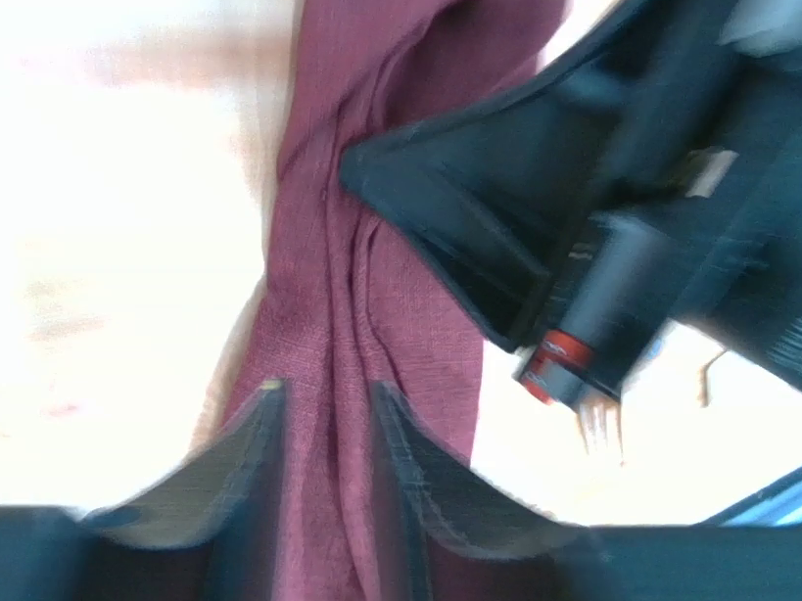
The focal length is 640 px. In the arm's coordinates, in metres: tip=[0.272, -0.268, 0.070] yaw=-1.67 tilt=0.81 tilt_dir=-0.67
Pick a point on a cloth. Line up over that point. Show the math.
Cloth: pixel (425, 34)
Spot straight below the gripper: (230, 338)
Offset right in the picture: about 0.059 m
Offset up in the picture: about 0.095 m
Picture right, in the arm's axes = (cos(yaw), sin(yaw)) = (cos(-1.67), sin(-1.67)) = (-0.099, -0.995)
Picture up, in the arm's axes = (-sin(yaw), cos(yaw)) = (0.995, -0.099)
Move = offset right * picture right + offset up * picture up = 0.059 * (-0.099, -0.995) + 0.095 * (0.995, -0.099) = (0.089, -0.068) m
New position = tip + move = (0.272, -0.268) + (0.089, -0.068) = (0.361, -0.336) m
Distance to move = sqrt(0.089^2 + (-0.068)^2) = 0.112 m
Already lined up (within 0.02 m)? 0.112 >= 0.02, so no
